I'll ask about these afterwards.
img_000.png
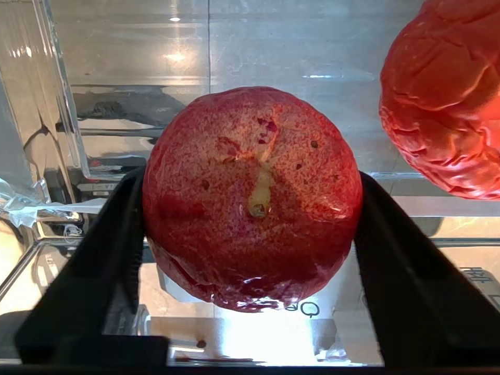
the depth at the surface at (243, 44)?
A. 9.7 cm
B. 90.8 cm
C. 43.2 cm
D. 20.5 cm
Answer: B
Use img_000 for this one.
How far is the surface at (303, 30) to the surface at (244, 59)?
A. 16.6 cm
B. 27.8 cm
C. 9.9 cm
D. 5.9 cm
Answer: A
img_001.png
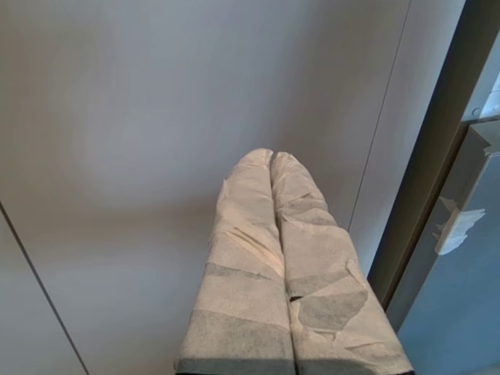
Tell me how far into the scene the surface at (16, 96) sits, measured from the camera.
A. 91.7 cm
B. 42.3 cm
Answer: B
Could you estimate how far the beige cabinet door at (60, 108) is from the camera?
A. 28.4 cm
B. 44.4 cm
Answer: B
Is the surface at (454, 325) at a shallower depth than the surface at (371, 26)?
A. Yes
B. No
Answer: B
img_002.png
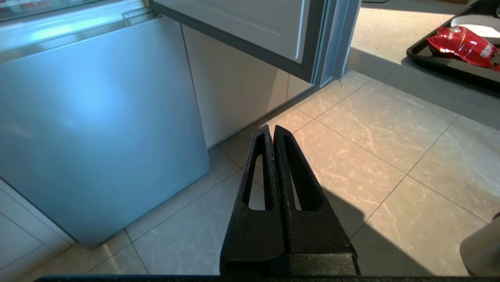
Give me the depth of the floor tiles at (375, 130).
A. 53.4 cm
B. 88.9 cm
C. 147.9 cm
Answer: C
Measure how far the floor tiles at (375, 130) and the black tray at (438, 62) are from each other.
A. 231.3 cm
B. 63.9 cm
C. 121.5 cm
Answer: C
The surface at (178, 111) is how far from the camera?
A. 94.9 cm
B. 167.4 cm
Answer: A
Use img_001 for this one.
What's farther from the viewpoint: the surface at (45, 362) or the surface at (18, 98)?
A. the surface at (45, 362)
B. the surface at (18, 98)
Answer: A
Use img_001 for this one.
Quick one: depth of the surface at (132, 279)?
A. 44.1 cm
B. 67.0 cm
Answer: B
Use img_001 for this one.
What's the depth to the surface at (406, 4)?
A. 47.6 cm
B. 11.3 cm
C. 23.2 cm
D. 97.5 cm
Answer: A
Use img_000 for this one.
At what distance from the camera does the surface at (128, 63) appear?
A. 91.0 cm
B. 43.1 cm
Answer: A
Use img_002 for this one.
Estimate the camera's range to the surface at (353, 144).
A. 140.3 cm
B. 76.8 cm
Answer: A
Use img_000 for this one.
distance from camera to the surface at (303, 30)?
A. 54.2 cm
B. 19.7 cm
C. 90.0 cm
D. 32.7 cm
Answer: C
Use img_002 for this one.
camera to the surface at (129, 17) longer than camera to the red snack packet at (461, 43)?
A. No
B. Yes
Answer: B
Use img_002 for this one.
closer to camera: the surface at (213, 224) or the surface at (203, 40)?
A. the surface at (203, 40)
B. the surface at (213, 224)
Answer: A
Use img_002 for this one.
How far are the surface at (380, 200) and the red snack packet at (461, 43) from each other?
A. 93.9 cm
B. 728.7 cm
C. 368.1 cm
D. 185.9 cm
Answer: A
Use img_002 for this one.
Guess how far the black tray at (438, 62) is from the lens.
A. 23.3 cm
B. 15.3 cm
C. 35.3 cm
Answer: C
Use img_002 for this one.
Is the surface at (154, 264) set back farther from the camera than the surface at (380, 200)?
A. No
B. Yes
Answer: A
